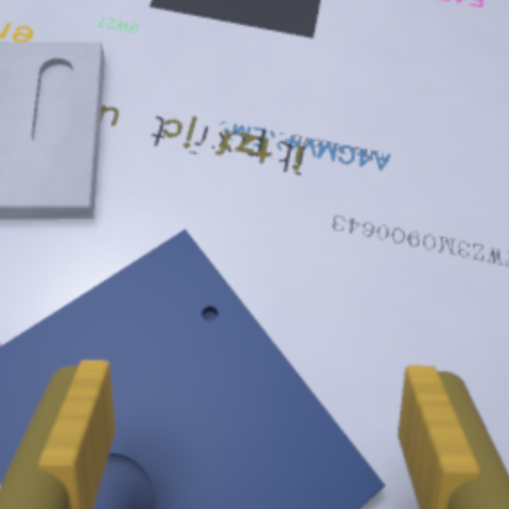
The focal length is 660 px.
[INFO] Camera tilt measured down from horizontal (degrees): 66
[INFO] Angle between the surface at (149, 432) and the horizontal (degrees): 0
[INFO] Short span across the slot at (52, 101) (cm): 1.4
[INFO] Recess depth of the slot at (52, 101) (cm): 0.4
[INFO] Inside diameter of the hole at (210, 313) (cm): 0.6
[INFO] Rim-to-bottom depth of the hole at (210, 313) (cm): 0.7
